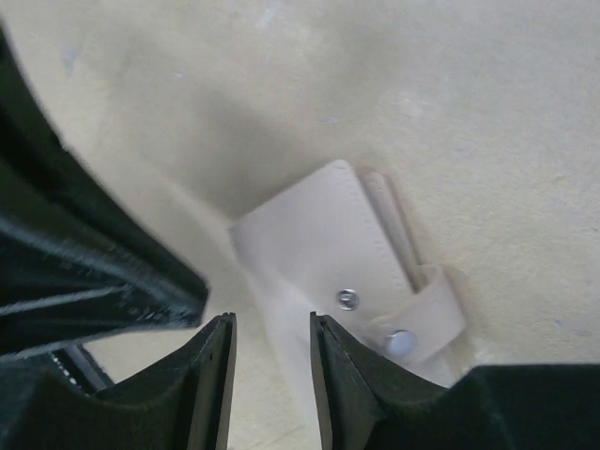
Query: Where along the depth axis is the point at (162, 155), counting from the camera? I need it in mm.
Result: 227
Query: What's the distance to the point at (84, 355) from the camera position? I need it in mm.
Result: 299
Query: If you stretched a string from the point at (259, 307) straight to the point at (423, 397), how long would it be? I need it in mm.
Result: 137
